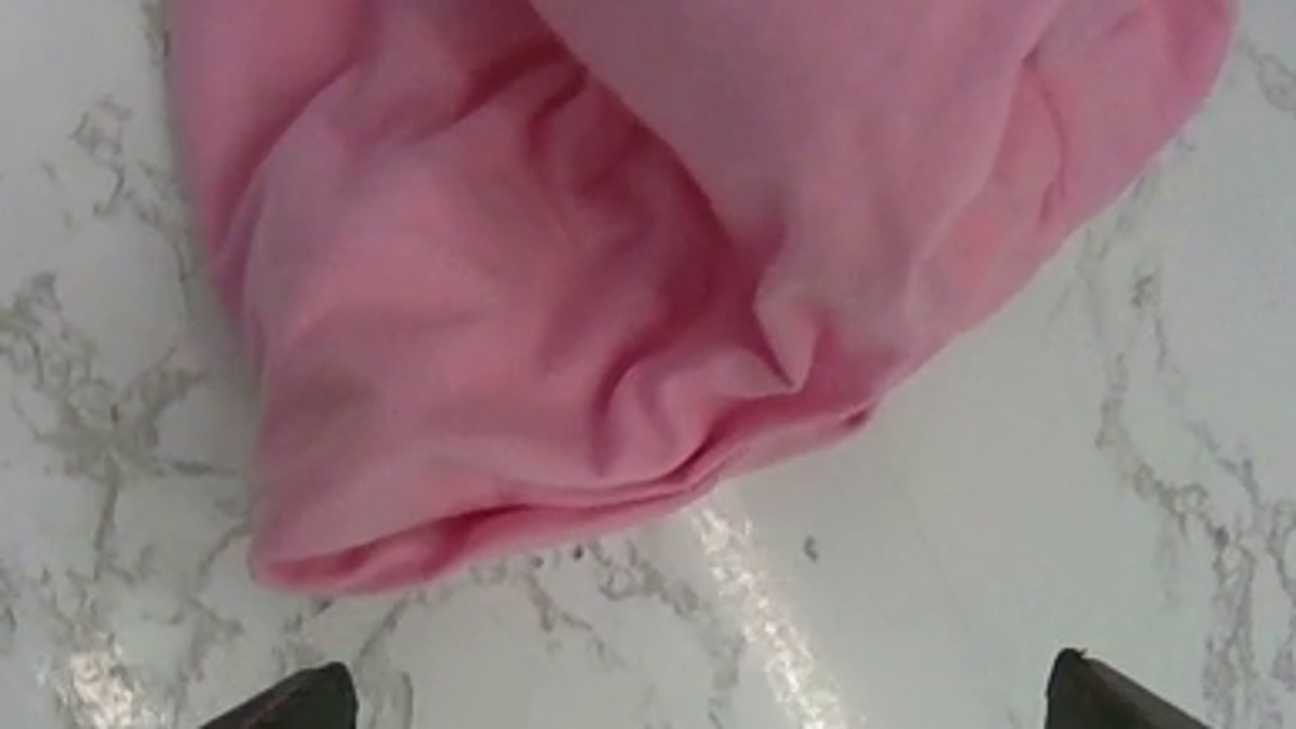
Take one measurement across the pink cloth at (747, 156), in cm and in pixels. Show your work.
True size ≈ 20.4 cm
Endpoints: (186, 156), (1146, 156)
Size in the image = 1146 − 186 = 960 px
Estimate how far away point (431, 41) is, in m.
0.26
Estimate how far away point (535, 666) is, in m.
0.30
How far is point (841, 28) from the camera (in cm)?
19.8
